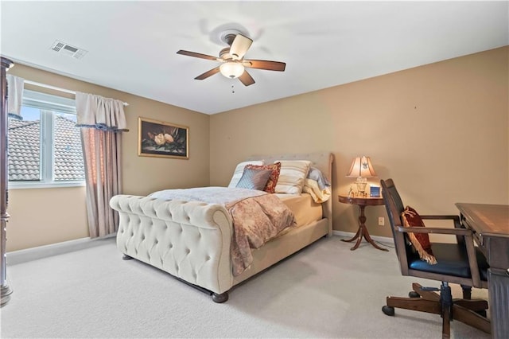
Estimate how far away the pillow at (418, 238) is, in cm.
152.2
